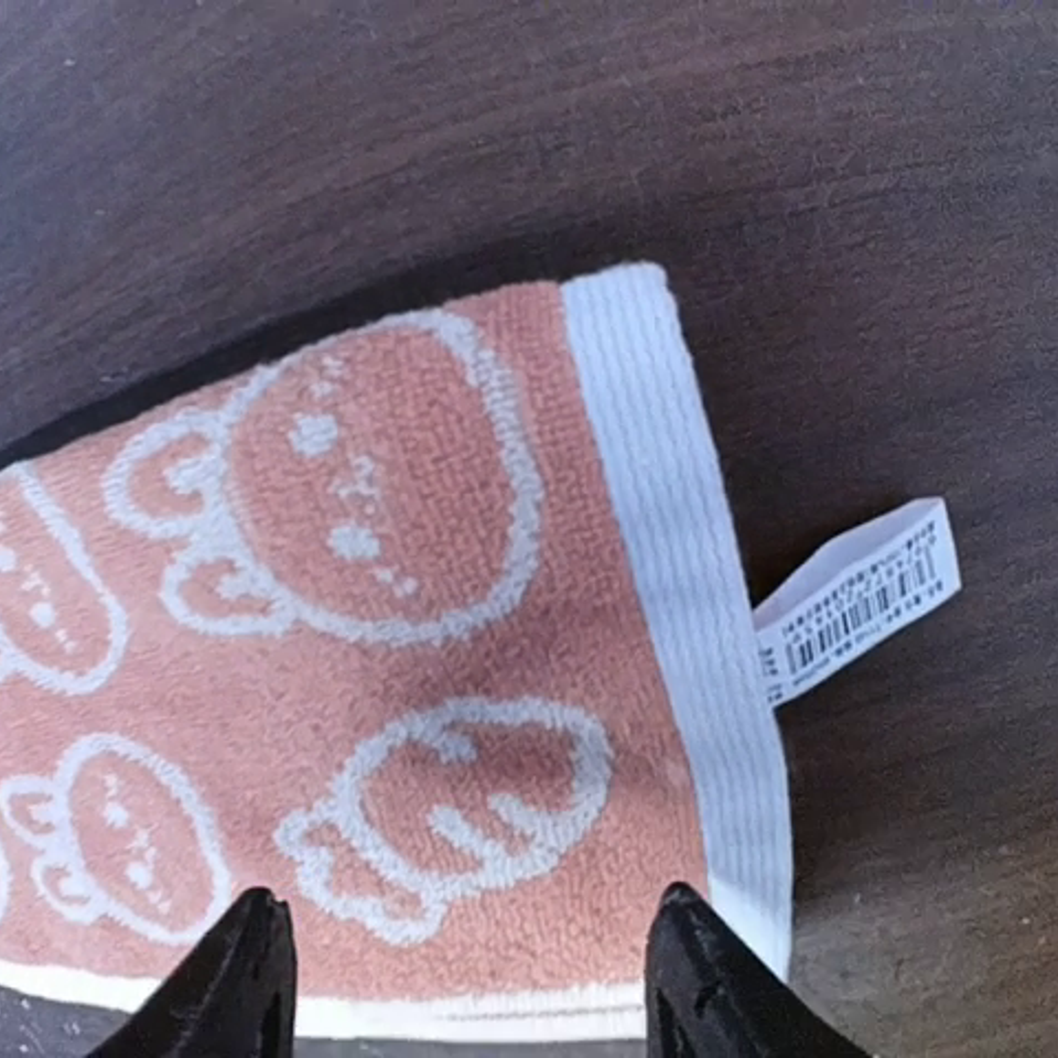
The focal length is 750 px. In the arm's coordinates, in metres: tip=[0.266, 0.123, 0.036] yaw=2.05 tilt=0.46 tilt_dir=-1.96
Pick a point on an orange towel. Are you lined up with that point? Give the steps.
Orange towel: pixel (371, 633)
Where the gripper would land: (502, 860)
Gap right in the image ≈ -0.017 m
Gap up in the image ≈ 0.038 m
Image right, in the arm's axes = (cos(yaw), sin(yaw)) = (cos(2.05), sin(2.05)) = (-0.461, 0.887)
Image up, in the arm's axes = (-sin(yaw), cos(yaw)) = (-0.887, -0.461)
Move = gap right × image right + gap up × image up = -0.017 × (-0.461, 0.887) + 0.038 × (-0.887, -0.461) = (-0.026, -0.033) m
New position = tip + move = (0.266, 0.123) + (-0.026, -0.033) = (0.240, 0.090) m
Length of the move = √((-0.026)² + (-0.033)²) = 0.042 m
Lined up (within 0.02 m)? 0.042 ≥ 0.02, so no
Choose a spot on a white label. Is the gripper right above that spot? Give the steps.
White label: pixel (887, 571)
Where the gripper would land: (502, 860)
Gap right in the image ≈ 0.055 m
Gap up in the image ≈ 0.047 m
Image right, in the arm's axes = (cos(yaw), sin(yaw)) = (cos(2.05), sin(2.05)) = (-0.461, 0.887)
Image up, in the arm's axes = (-sin(yaw), cos(yaw)) = (-0.887, -0.461)
Move = gap right × image right + gap up × image up = 0.055 × (-0.461, 0.887) + 0.047 × (-0.887, -0.461) = (-0.067, 0.027) m
New position = tip + move = (0.266, 0.123) + (-0.067, 0.027) = (0.199, 0.150) m
Length of the move = √((-0.067)² + 0.027²) = 0.072 m
Lined up (within 0.02 m)? 0.072 ≥ 0.02, so no
